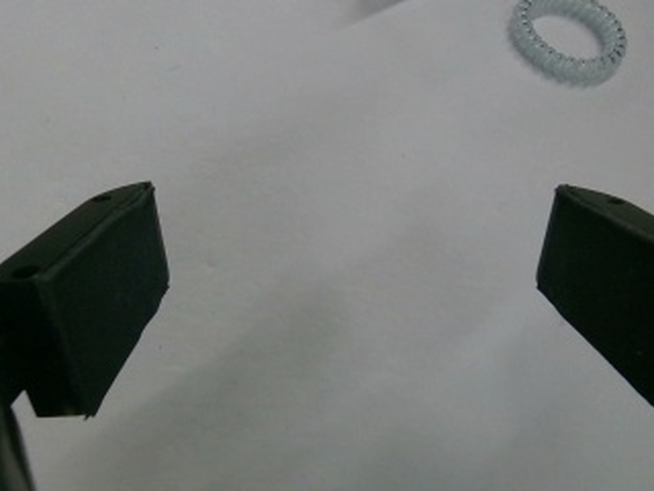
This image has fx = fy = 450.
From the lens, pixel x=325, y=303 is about 6 inches away.
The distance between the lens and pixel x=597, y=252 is 3 inches.
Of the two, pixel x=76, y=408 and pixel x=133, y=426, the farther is pixel x=133, y=426.
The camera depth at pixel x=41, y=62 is 8 inches.
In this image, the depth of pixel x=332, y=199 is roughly 7 inches.
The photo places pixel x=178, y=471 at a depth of 5 inches.
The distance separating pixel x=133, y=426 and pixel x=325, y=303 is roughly 3 inches.
